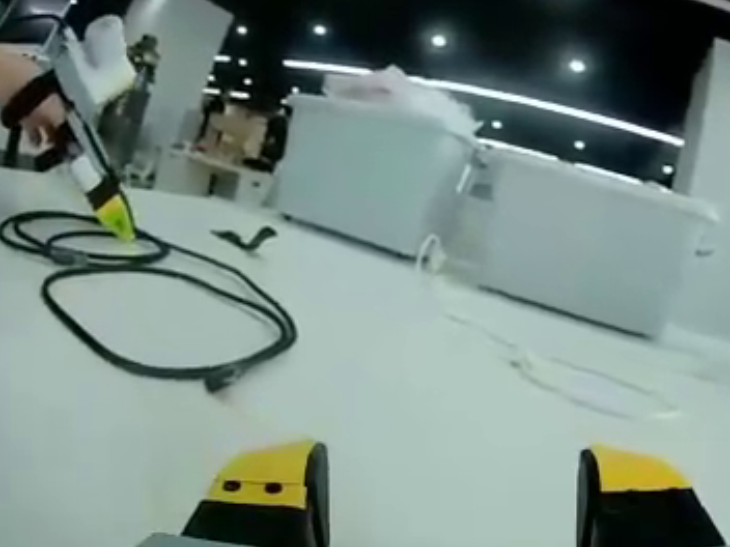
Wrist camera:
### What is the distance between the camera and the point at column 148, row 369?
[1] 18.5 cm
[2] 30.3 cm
[1] 18.5 cm

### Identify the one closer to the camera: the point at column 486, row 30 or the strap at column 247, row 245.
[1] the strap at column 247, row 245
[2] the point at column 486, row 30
[1] the strap at column 247, row 245

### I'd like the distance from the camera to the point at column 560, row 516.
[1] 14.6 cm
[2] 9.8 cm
[1] 14.6 cm

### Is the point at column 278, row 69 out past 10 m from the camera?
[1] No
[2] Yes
[1] No

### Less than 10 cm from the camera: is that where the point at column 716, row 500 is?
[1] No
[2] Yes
[1] No

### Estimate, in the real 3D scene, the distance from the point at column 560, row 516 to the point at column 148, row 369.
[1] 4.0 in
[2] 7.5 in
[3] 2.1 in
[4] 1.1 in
[2] 7.5 in

